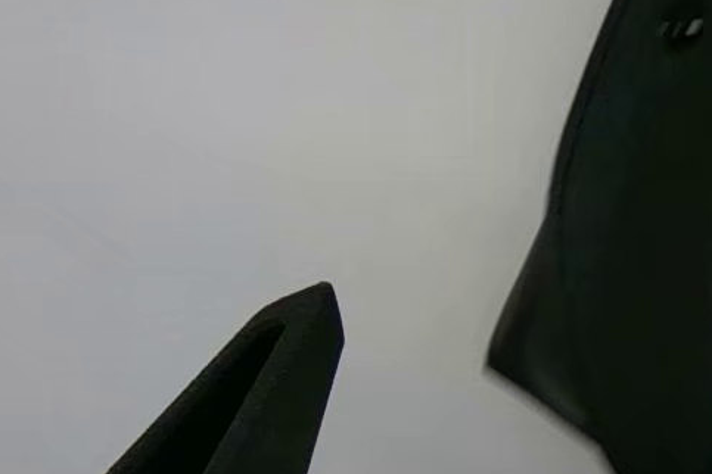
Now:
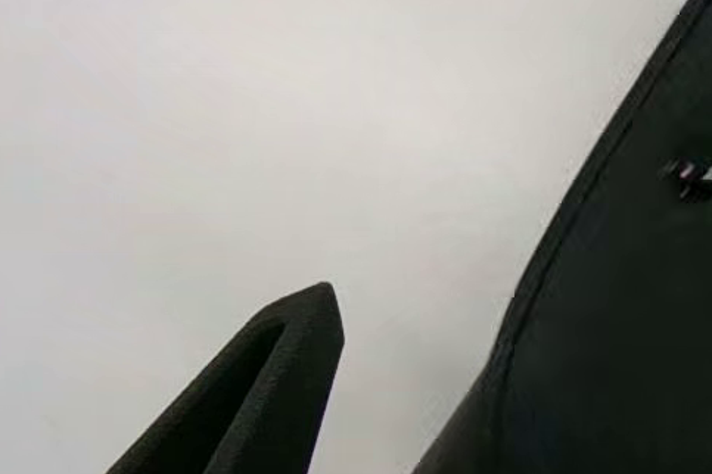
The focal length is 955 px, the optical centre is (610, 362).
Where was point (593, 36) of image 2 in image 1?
out of view
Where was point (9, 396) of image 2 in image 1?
[182, 339]
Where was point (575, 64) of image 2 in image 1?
out of view
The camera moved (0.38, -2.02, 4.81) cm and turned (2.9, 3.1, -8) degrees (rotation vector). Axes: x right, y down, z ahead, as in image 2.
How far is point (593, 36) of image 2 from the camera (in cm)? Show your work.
In image 1: out of view, so can't triangulate
Estimated depth ≈ 20.6 cm
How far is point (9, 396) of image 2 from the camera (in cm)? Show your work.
In image 1: (182, 339)
Lens distortion: small
Corrected for the turn = (182, 339) rotated by (-2.9, -3.1, 8) degrees = (123, 323)
Shift in x = 123 − 9 = 114 px
Pixels from centre = 123 − 610 = -487 px
Depth = (focal length × move right − pixels from centre × move ahead) / shift = (955 × 0.38 − (-487) × 4.81) / 114 = (362.9 − (-2342.47)) / 114 = 2705.37 / 114 = 23.7 cm
